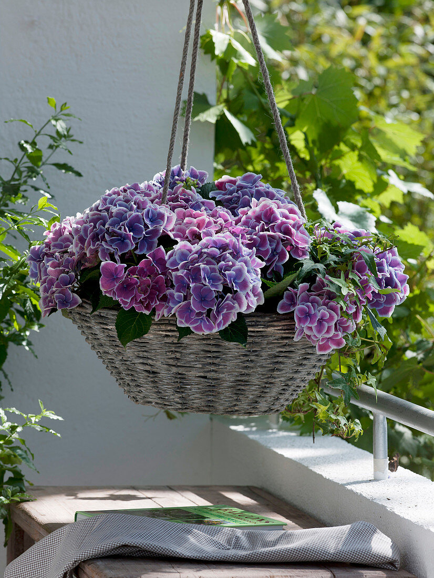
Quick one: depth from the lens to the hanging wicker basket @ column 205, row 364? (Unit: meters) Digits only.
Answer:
1.59
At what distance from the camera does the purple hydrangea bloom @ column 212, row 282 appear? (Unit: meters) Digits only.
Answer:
1.49
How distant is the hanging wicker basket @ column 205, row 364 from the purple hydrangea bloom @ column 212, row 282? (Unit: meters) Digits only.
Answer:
0.17
